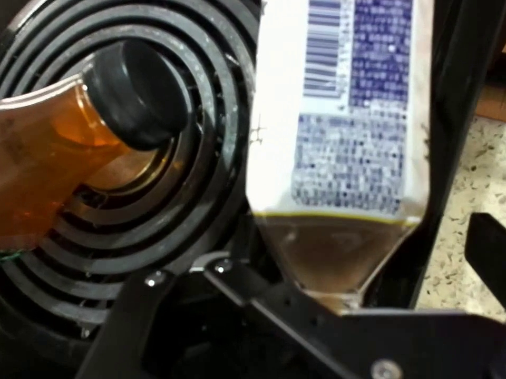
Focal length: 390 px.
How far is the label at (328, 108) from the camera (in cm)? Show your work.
True size ≈ 5.5 cm
Endpoints: (253, 107), (428, 111)
Size in pixels = √((428 − 253)² + (111 − 107)²) = 175 px
Depth = focal length × true size / size in pixels = 390 × 5.5 / 175 = 12.3 cm
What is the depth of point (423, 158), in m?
0.117
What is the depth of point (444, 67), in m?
0.167
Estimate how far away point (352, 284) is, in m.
0.128
